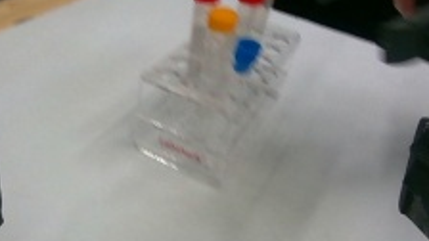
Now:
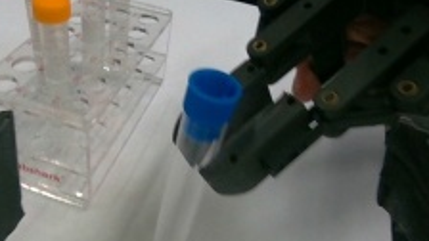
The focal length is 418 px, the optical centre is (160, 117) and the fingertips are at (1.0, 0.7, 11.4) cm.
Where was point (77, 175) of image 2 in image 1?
[216, 157]
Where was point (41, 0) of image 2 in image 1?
[214, 13]
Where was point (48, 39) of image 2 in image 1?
[208, 45]
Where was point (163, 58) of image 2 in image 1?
[283, 76]
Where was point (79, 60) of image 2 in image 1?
[228, 65]
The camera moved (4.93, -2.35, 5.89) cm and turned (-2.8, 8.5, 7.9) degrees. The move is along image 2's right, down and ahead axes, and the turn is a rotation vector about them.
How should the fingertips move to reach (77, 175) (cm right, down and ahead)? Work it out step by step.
In image 1: (216, 157)
Lens distortion: small
With the camera's turn undone = (216, 157) rotated by (2.8, -8.5, -7.9) degrees = (157, 132)
Shift in x = 157 - 77 = 80 px
Pixels from centre = 157 - 160 = -3 px
Depth = (focal length · move right - pixels from centre · move ahead) / shift = (418 · 4.93 - (-3) · 5.89) / 80 = (2060.74 - (-17.67)) / 80 = 2078.41 / 80 = 26.0 cm
Right of the camera = (x - centre x) · depth / focal length = (77 - 160) · 26.0 / 418 = -5.2 cm
Down from the camera = (y - centre y) · depth / focal length = (175 - 117) · 26.0 / 418 = 3.6 cm
From the fingertips = (right, down, depth) - fingertips = (-5.2, 3.6, 26.0) - (1.0, 0.7, 11.4) = (-6.2, 2.9, 14.6) cm
Is that point where the fingertips would close? no
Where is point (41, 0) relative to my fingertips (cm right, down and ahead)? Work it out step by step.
In image 1: (214, 13)
Lens distortion: small
With the camera's turn undone = (214, 13) rotated by (2.8, -8.5, -7.9) degrees = (136, -11)
Shift in x = 136 - 41 = 95 px
Pixels from centre = 136 - 160 = -24 px
Depth = (focal length · move right - pixels from centre · move ahead) / shift = (418 · 4.93 - (-24) · 5.89) / 95 = (2060.74 - (-141.36)) / 95 = 2202.1 / 95 = 23.2 cm
Right of the camera = (x - centre x) · depth / focal length = (41 - 160) · 23.2 / 418 = -6.6 cm
Down from the camera = (y - centre y) · depth / focal length = (0 - 117) · 23.2 / 418 = -6.5 cm
From the fingertips = (right, down, depth) - fingertips = (-6.6, -6.5, 23.2) - (1.0, 0.7, 11.4) = (-7.6, -7.2, 11.8) cm
Is that point where the fingertips would close? no
